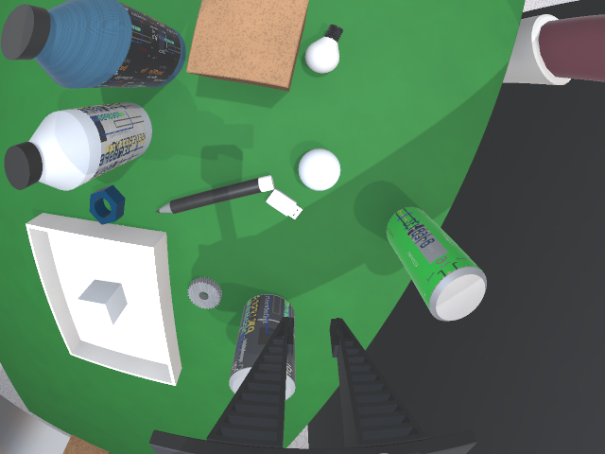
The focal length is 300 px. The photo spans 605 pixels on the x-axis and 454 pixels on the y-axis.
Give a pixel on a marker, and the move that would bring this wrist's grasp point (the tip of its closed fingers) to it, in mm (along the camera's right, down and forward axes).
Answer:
(219, 195), offset (-87, -77, 154)

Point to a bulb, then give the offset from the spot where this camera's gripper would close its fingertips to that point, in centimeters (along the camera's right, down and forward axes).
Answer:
(324,51), offset (1.5, -19.4, 8.7)

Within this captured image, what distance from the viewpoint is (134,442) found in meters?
0.577

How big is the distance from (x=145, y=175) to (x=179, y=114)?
0.256ft

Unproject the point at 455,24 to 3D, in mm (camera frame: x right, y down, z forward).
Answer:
(162, -212, 232)

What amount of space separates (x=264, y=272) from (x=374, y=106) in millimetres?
221

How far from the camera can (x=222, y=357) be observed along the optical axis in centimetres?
40.6

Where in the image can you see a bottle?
(79, 146)

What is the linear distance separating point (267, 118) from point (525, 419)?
0.550 metres

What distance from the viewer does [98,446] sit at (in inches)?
25.03

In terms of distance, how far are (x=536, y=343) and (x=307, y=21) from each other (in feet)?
1.759

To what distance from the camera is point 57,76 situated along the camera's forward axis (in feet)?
0.392

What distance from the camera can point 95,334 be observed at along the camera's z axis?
0.388m

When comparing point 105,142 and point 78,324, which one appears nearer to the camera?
point 105,142

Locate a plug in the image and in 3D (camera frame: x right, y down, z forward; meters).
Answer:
[284,203], at (-0.019, -0.024, 0.303)

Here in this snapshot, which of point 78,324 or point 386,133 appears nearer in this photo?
point 386,133

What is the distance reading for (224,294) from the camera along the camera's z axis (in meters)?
0.357

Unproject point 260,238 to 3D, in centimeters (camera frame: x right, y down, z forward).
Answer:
(-4.7, 1.3, 32.6)

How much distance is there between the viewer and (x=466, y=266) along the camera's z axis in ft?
0.649

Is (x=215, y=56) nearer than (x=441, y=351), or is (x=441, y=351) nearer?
(x=215, y=56)

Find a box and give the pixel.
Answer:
(248,41)

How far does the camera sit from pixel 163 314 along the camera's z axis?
0.328 metres

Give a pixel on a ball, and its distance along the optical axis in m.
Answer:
(319, 169), 0.257 m
